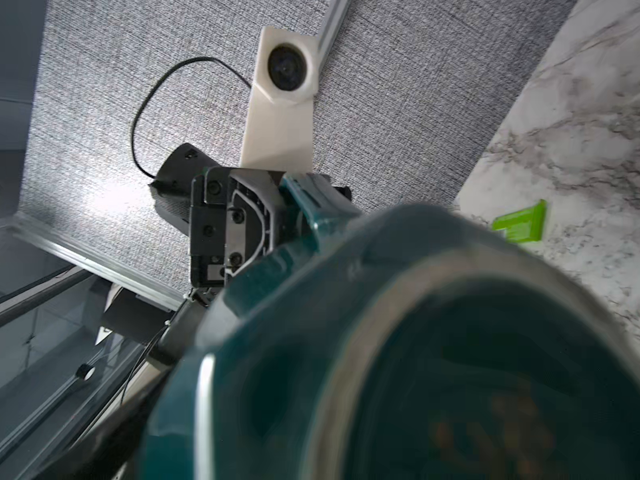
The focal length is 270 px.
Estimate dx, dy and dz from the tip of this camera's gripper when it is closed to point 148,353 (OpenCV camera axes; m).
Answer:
(-0.200, 0.078, 0.221)

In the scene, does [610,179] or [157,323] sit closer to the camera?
[610,179]

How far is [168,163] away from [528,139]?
523 millimetres

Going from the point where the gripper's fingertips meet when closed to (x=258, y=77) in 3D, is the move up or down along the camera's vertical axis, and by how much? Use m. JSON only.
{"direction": "up", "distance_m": 0.130}

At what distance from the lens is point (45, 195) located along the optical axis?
646 mm

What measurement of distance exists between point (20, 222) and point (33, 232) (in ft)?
0.133

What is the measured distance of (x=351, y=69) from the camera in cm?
56.5

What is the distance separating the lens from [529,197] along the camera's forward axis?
38.9 cm

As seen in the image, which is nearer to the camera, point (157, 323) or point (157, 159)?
point (157, 159)

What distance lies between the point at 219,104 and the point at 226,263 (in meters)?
0.558

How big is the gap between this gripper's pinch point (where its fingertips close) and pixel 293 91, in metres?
0.139

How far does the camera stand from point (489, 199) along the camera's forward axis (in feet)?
1.533

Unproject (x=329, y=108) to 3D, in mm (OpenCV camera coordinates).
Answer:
(20, -276, 589)

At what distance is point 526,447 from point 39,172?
94.3 cm

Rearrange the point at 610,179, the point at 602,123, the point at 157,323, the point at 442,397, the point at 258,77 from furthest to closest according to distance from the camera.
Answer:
the point at 157,323, the point at 602,123, the point at 610,179, the point at 258,77, the point at 442,397

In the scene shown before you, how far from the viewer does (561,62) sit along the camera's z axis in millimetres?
442

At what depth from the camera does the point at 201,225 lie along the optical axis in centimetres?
15.5

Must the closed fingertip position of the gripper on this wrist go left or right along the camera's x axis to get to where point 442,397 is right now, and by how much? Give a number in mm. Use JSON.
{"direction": "right", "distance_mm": 40}

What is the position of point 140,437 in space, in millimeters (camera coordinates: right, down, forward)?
(-48, 49, 72)

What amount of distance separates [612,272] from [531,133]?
0.270 meters

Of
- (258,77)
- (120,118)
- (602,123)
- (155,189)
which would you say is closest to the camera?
(258,77)

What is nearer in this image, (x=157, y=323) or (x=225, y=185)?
(x=225, y=185)

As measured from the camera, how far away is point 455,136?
0.603 m

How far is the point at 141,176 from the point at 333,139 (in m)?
0.466

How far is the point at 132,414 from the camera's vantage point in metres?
0.072

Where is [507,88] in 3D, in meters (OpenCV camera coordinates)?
(0.401, -0.306, 0.573)

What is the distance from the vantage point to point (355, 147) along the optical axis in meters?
0.614
